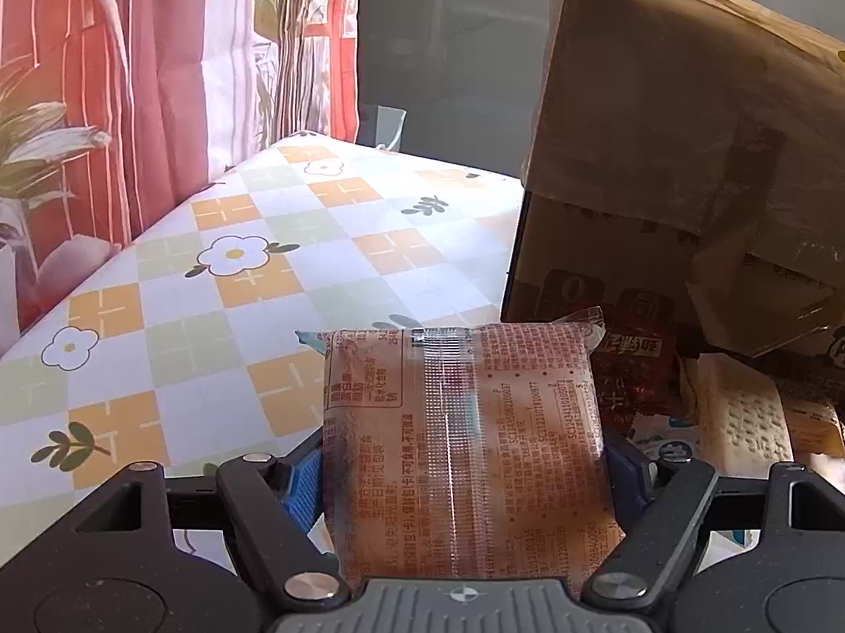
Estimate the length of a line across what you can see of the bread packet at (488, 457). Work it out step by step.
True size: about 6.9 cm
Edge pixels: (324, 466), (601, 452)
Apparent size = sqrt((601 - 324)^2 + (466 - 452)^2) = 277 px
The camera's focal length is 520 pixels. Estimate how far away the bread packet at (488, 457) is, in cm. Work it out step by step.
Depth = focal length * true size / apparent size = 520 * 6.9 / 277 = 13.0 cm
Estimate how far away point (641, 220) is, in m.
0.268
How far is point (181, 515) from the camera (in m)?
0.086
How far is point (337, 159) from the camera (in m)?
0.523
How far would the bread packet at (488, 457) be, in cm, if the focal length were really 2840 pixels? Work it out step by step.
Depth = focal length * true size / apparent size = 2840 * 6.9 / 277 = 70.7 cm
